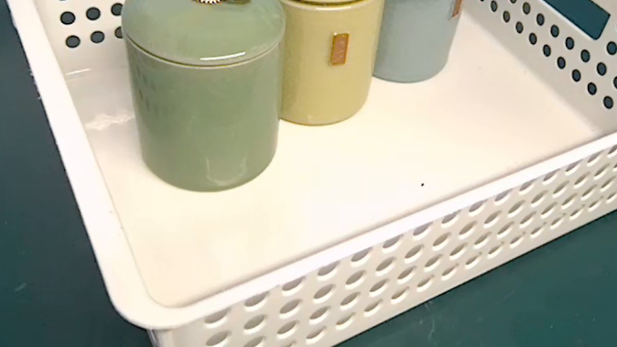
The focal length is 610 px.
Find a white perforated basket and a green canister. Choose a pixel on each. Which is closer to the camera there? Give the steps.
White perforated basket: pixel (554, 124), depth ≈ 40.6 cm
Green canister: pixel (200, 25), depth ≈ 28.3 cm
Depths: 28.3 < 40.6
Answer: green canister
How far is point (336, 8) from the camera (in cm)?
32.3
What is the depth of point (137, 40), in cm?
28.2
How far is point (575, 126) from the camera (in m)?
0.407
